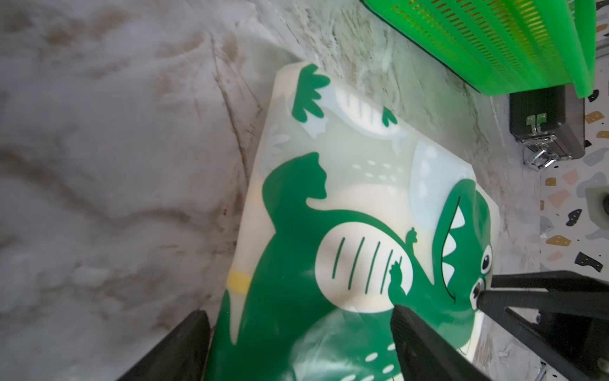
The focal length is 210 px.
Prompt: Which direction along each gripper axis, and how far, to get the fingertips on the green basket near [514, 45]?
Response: 187 mm to the right; 114 mm up; 160 mm forward

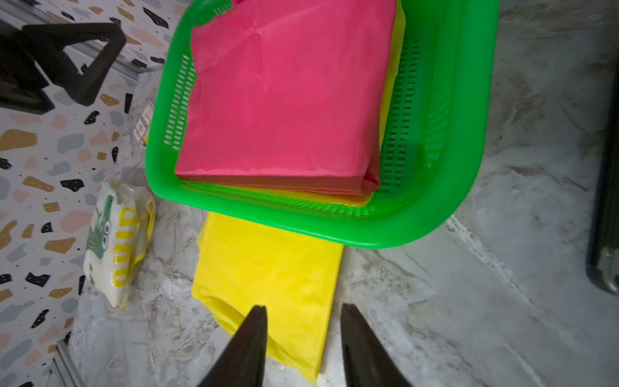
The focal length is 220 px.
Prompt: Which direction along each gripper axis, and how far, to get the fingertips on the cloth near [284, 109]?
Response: 23 mm to the left; 59 mm up; 175 mm forward

